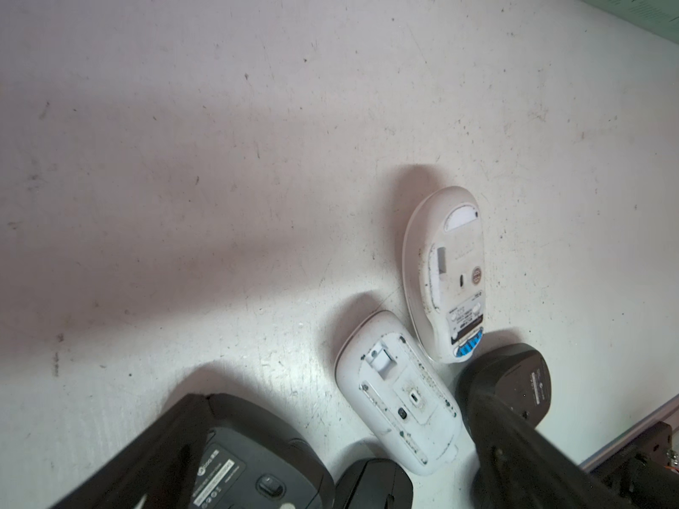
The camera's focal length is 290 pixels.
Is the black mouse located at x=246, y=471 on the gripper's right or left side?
Left.
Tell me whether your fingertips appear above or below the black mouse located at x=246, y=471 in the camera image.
Above.
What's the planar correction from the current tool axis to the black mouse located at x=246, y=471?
Left 4.3 cm; down 6.0 cm.
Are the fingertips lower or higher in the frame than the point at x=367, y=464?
Higher.
